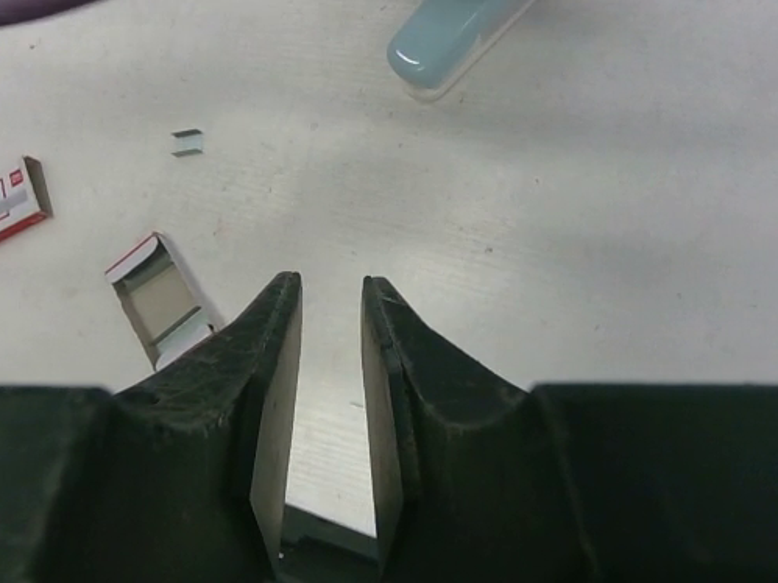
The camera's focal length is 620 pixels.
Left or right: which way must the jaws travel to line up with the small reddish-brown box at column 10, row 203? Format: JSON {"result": "left"}
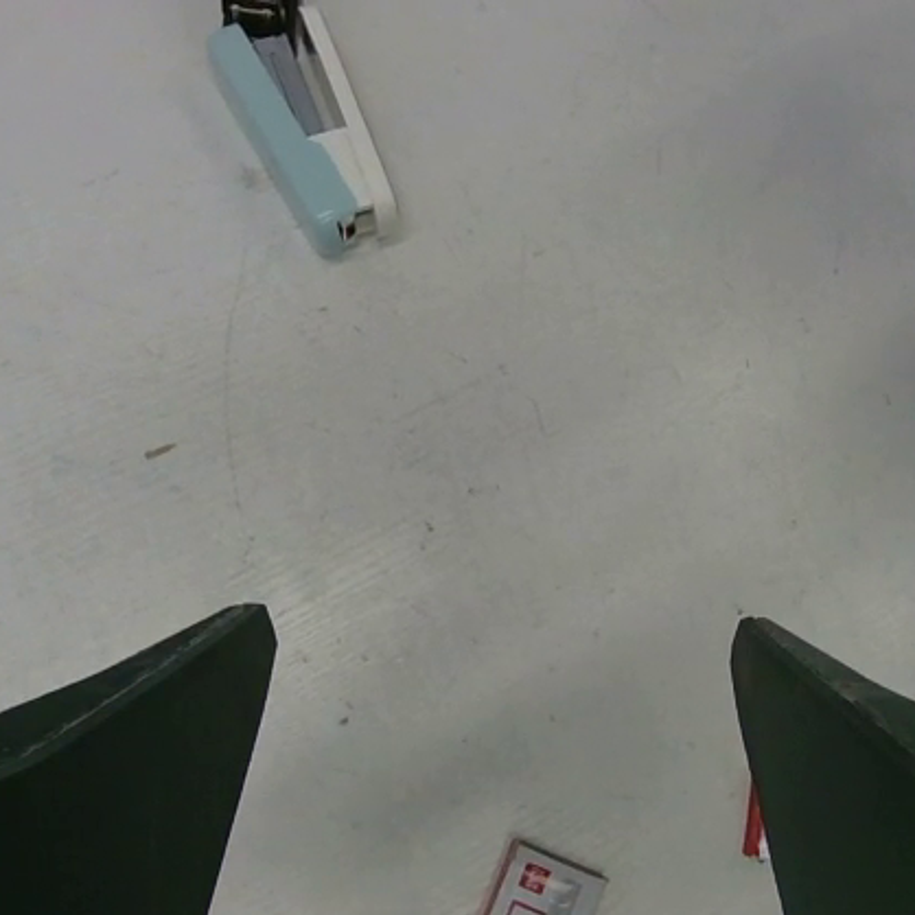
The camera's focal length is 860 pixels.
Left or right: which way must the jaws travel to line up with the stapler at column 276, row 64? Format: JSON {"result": "left"}
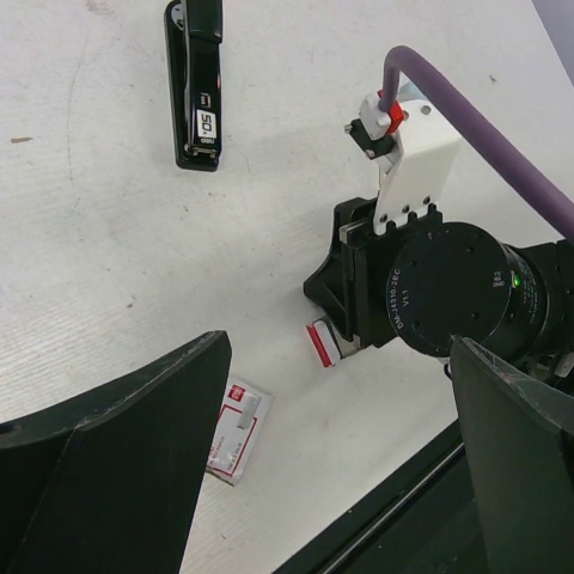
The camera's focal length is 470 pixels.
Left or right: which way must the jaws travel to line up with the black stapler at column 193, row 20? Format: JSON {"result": "left"}
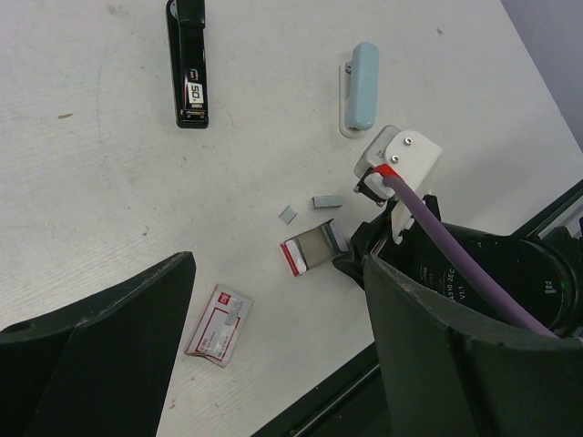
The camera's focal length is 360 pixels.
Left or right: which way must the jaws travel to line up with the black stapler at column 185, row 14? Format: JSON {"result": "left"}
